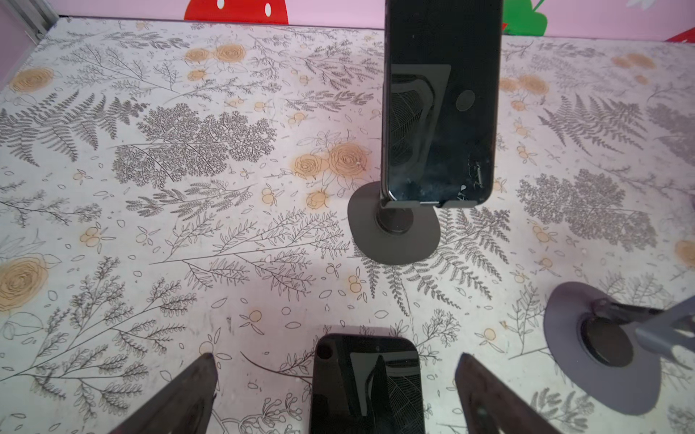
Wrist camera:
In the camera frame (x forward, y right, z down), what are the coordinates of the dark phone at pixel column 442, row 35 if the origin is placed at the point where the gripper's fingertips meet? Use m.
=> [0.045, 0.060, -0.154]
